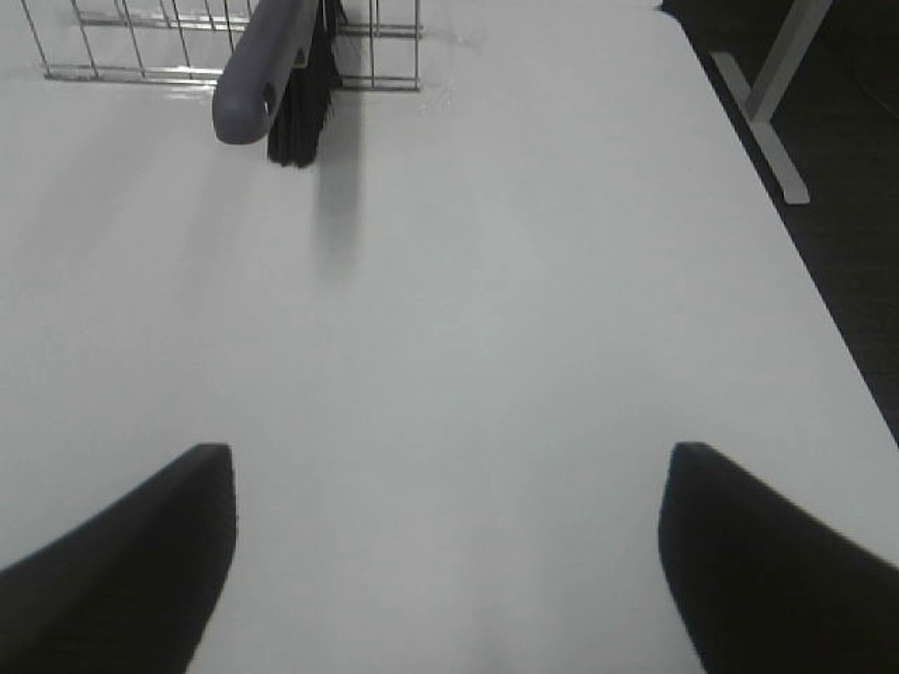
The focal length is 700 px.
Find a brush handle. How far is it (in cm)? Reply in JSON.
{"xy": [276, 41], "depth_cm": 40.3}
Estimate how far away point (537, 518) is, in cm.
36.4
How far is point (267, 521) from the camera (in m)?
0.353
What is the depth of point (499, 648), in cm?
32.5
